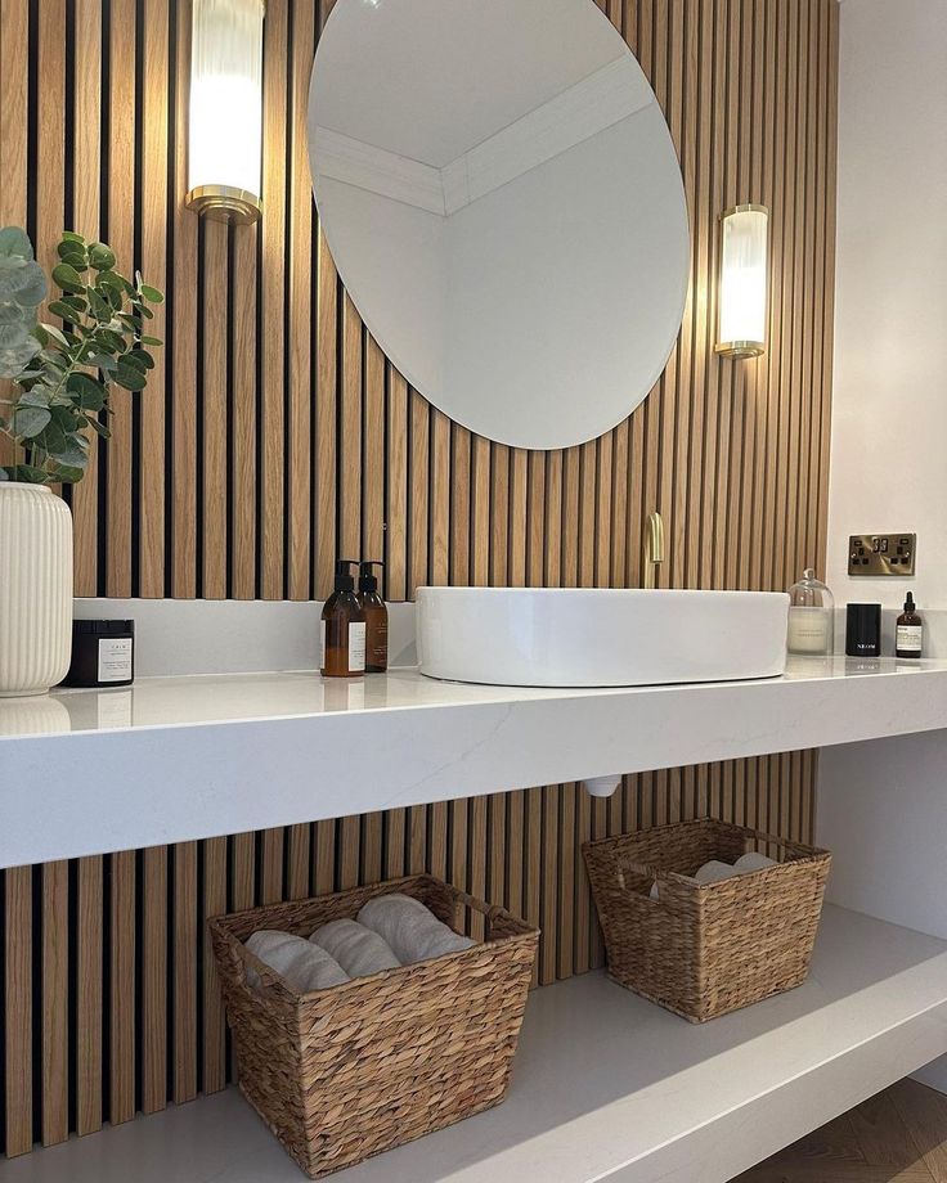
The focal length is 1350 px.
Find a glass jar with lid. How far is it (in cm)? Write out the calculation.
Position in the image: (811, 617)
Edges: (808, 567), (812, 656)
Apparent span = √((812 − 808)² + (656 − 567)²) = 89 px
True span ≈ 17.5 cm
Distance from the camera = focal length × true span ÷ apparent span = 1350 × 17.5 ÷ 89 = 265.4 cm
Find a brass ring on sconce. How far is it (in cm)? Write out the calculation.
Position in the image: (225, 203)
Edges: (185, 197), (261, 211)
Apparent span = √((261 − 185)² + (211 − 197)²) = 77 px
True span ≈ 11.1 cm
Distance from the camera = focal length × true span ÷ apparent span = 1350 × 11.1 ÷ 77 = 194.6 cm
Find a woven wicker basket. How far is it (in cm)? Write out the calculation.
Position in the image: (709, 917)
Edges: (596, 902), (817, 927)
Apparent span = √((817 − 596)² + (927 − 902)²) = 222 px
True span ≈ 38.3 cm
Distance from the camera = focal length × true span ÷ apparent span = 1350 × 38.3 ÷ 222 = 232.9 cm
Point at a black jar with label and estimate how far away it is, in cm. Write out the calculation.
Position in the image: (102, 653)
Edges: (79, 686), (125, 620)
Apparent span = √((125 − 79)² + (686 − 620)²) = 80 px
True span ≈ 10.6 cm
Distance from the camera = focal length × true span ÷ apparent span = 1350 × 10.6 ÷ 80 = 178.9 cm
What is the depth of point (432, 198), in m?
2.234
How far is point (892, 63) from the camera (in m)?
2.805
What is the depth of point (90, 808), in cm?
140.7
